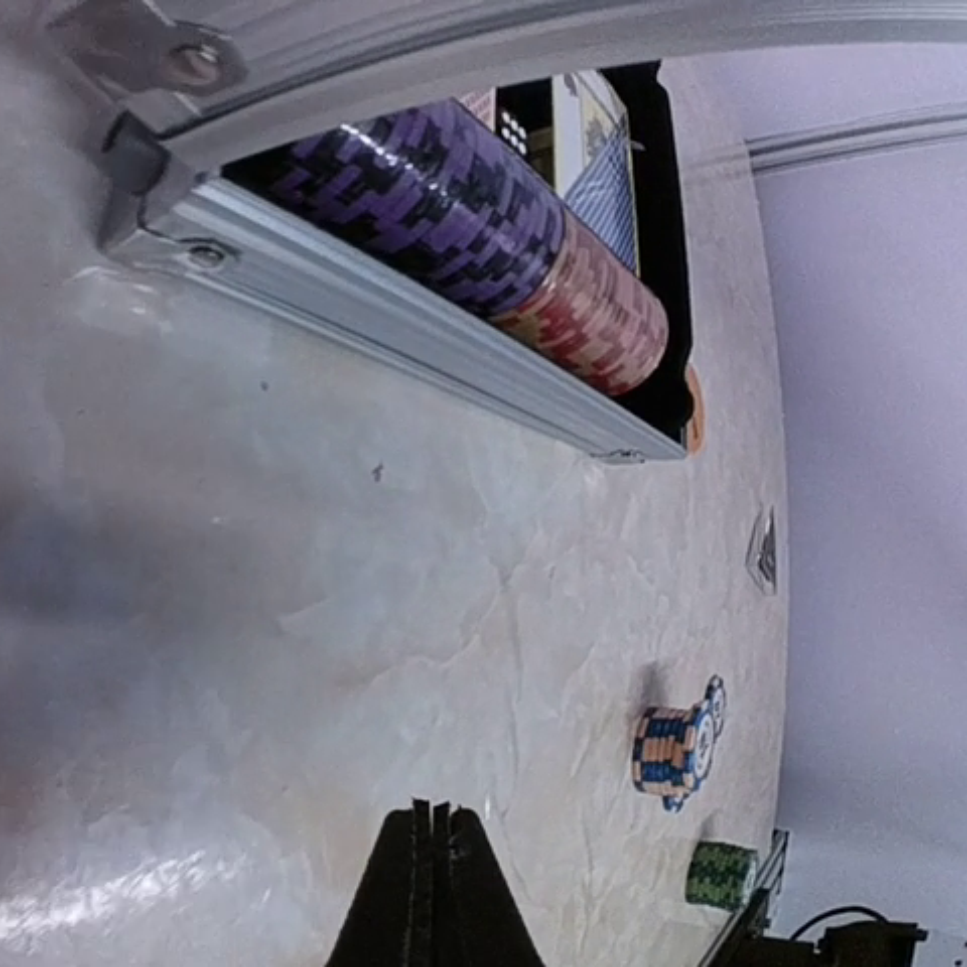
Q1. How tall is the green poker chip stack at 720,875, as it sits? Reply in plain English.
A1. The green poker chip stack at 720,875 stands 0.034 metres high.

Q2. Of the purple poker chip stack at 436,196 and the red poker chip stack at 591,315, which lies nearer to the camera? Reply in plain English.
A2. Comparing the purple poker chip stack at 436,196 and the red poker chip stack at 591,315, the smaller distance from the camera belongs to the purple poker chip stack.

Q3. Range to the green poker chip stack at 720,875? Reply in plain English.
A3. The z-distance from the camera to the green poker chip stack at 720,875 is 0.337 metres.

